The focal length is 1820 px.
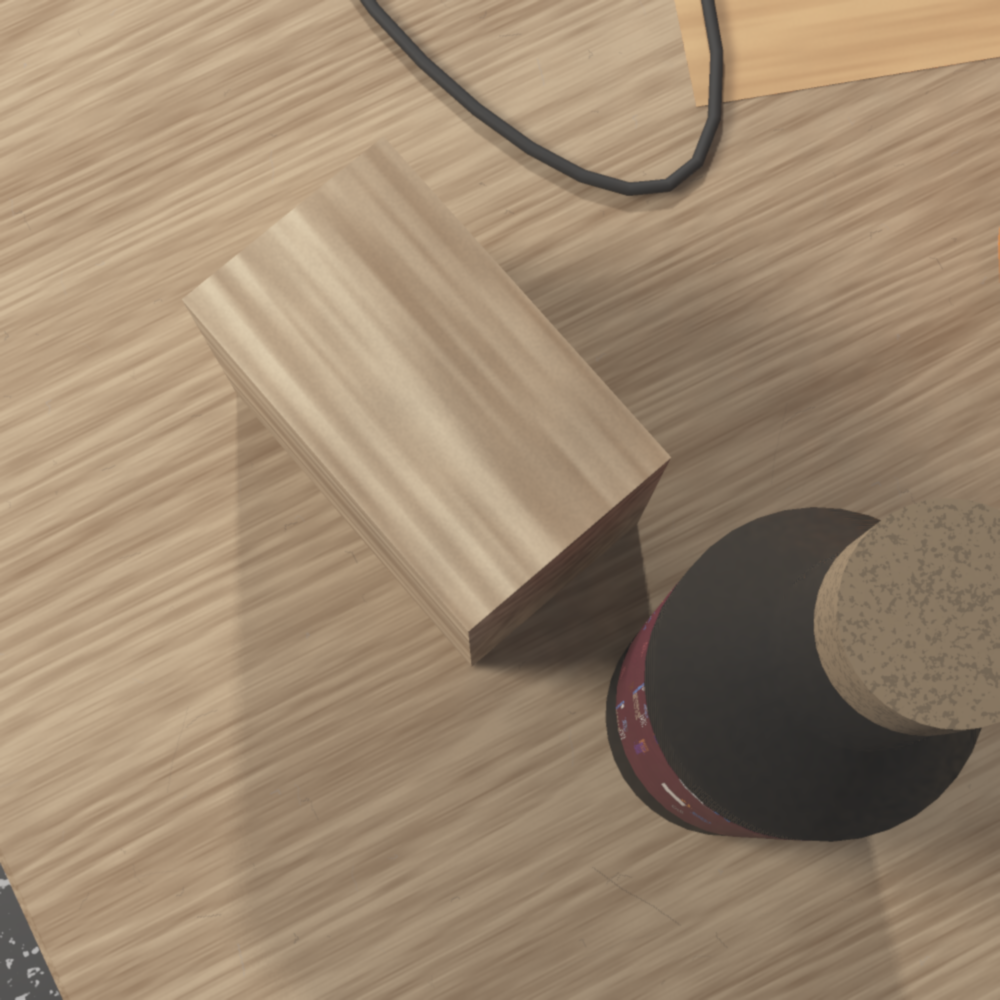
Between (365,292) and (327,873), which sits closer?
(365,292)

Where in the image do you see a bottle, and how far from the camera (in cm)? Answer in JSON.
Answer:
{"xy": [815, 673], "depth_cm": 25.8}

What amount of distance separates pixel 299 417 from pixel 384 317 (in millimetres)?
28

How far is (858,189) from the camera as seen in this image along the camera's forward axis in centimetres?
48.7

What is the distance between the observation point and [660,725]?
33.1 cm

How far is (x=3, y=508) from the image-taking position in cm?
47.0

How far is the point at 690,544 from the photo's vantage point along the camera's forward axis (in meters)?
0.470

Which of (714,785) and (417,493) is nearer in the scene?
(714,785)

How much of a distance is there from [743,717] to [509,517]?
0.320ft

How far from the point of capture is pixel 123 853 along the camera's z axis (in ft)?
1.492

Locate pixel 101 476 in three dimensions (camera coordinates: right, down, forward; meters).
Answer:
(-0.103, -0.006, 0.472)

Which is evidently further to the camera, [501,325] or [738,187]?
[738,187]

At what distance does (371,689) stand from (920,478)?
15.2cm

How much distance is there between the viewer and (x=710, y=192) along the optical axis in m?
0.486

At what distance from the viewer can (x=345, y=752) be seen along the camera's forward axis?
1.508ft

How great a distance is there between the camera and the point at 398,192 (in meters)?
0.395

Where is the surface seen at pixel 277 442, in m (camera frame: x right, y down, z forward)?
(-0.058, -0.015, 0.473)
